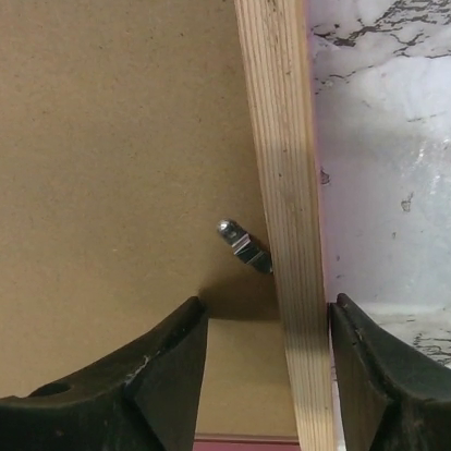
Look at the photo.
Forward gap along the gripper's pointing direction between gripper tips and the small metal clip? 0.010 m.
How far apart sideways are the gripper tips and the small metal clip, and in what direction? 0.008 m left.
